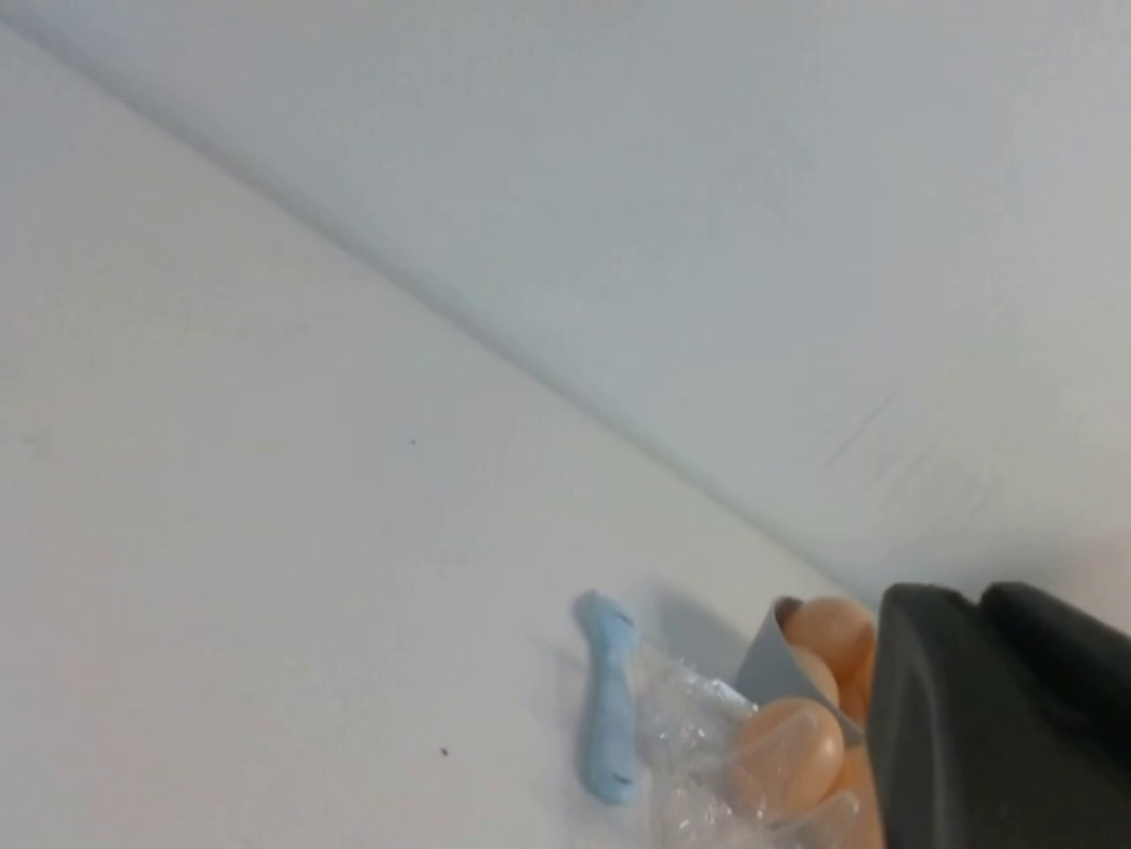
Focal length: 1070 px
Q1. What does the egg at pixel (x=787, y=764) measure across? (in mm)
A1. About 48 mm.

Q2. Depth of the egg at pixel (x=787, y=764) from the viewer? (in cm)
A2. About 47.4 cm.

